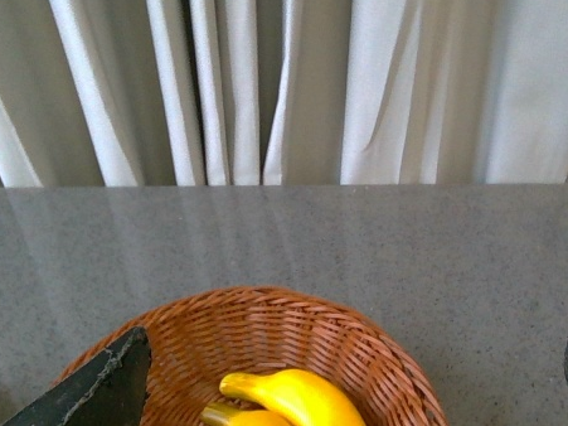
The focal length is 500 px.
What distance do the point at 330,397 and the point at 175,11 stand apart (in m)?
0.44

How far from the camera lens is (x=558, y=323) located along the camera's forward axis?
413mm

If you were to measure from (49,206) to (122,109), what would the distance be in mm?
151

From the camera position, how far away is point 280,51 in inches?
22.97

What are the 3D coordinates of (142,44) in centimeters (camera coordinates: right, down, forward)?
(-16.6, -19.9, 61.2)

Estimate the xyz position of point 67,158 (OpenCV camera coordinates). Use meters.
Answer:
(-0.296, -0.075, 0.709)

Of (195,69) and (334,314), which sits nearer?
(334,314)

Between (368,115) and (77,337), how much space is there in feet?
1.24

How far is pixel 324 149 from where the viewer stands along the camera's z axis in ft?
2.12

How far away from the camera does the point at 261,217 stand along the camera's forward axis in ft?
1.95

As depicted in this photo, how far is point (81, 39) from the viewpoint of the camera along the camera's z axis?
0.57m

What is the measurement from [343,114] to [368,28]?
12.1 centimetres

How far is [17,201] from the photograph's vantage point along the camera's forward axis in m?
0.66

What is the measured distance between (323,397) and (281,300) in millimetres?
81

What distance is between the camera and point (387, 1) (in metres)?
0.50

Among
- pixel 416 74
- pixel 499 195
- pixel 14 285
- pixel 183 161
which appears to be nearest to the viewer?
pixel 14 285

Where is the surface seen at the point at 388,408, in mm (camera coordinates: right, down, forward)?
(65, 121, 302)

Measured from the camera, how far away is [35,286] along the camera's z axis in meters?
0.50

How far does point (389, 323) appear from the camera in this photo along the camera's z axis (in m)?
0.43

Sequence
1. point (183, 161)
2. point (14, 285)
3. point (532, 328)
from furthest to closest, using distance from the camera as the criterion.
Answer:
1. point (183, 161)
2. point (14, 285)
3. point (532, 328)

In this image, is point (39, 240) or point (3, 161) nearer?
point (39, 240)

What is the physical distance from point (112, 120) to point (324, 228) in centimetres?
29.5

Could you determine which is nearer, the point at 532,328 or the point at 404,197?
the point at 532,328
